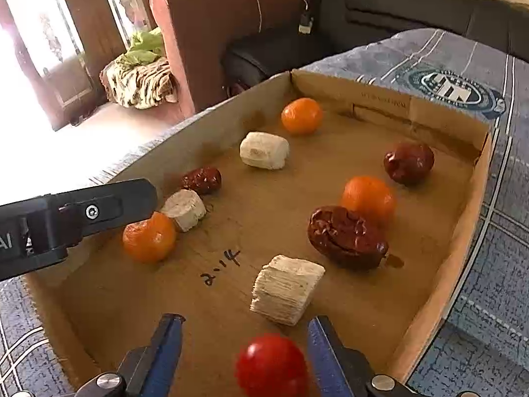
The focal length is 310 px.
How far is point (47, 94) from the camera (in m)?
2.322
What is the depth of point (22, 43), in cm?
187.7
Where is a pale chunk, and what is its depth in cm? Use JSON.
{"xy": [287, 289], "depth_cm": 13.2}
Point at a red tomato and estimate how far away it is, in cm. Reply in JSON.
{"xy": [272, 370], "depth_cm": 10.8}
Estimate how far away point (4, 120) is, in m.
2.651
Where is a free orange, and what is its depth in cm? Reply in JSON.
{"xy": [150, 238], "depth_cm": 17.6}
